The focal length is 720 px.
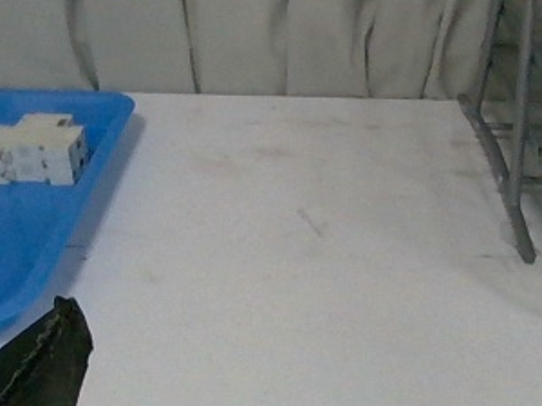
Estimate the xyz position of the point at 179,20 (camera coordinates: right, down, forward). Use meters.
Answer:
(-0.089, -0.178, 0.699)

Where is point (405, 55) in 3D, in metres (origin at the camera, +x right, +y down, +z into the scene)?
(0.136, -0.150, 0.715)

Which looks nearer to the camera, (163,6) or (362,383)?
(362,383)

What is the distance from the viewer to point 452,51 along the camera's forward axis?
71.0 centimetres

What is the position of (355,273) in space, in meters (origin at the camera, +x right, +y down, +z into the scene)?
(0.061, 0.050, 0.521)

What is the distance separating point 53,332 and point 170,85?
2.228ft

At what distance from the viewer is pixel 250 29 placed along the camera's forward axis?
70.7 centimetres

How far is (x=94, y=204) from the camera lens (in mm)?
599

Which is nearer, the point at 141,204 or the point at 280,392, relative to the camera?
the point at 280,392

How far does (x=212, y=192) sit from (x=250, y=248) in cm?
8.2

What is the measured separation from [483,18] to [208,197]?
0.32m

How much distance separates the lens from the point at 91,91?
759 millimetres

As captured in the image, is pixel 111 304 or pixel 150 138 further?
pixel 150 138

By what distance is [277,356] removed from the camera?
1.499 feet

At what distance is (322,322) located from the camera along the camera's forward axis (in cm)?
48.2

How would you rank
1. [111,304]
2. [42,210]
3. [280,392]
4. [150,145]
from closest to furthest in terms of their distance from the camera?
[280,392] → [111,304] → [42,210] → [150,145]

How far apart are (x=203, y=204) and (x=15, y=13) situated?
0.29m

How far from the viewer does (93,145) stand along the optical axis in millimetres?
668

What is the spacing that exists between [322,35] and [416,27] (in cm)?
9.3

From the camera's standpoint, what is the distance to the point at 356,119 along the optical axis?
2.357 feet

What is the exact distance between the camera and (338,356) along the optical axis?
0.46 metres

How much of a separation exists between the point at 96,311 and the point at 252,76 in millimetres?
334

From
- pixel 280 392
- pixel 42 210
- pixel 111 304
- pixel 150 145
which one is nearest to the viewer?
pixel 280 392
